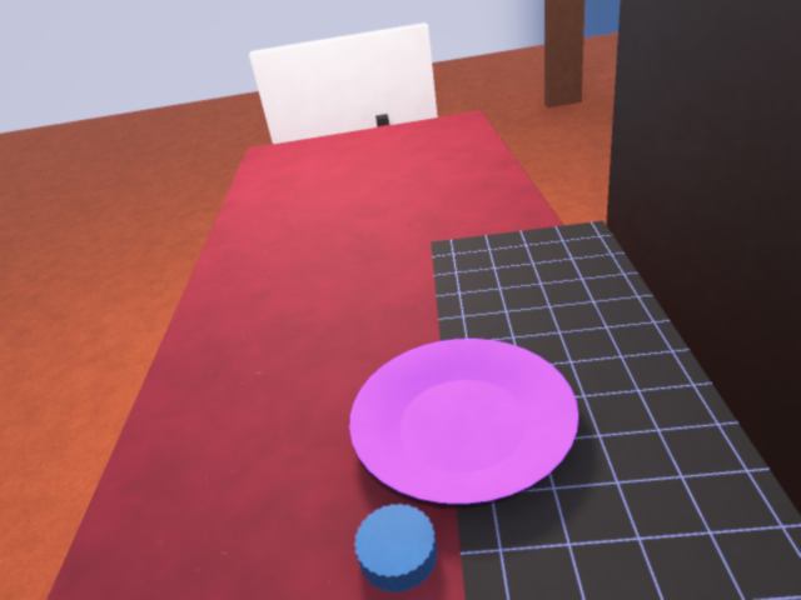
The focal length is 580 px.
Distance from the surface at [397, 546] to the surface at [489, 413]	158 millimeters
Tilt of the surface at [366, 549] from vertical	90 deg
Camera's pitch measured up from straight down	57 deg
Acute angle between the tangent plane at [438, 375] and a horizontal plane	22 deg
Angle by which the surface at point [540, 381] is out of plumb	65 deg
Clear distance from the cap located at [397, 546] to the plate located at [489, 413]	7 millimeters
